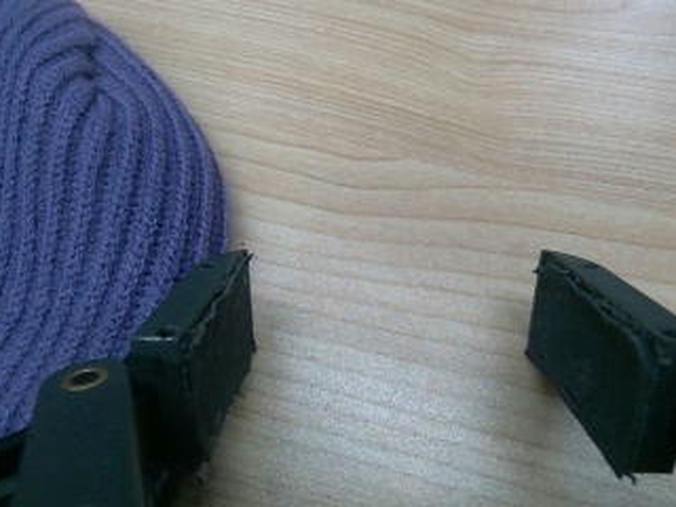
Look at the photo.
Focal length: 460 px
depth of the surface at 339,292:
11.2 cm
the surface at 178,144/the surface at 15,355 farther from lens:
the surface at 178,144
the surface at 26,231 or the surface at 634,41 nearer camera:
the surface at 26,231
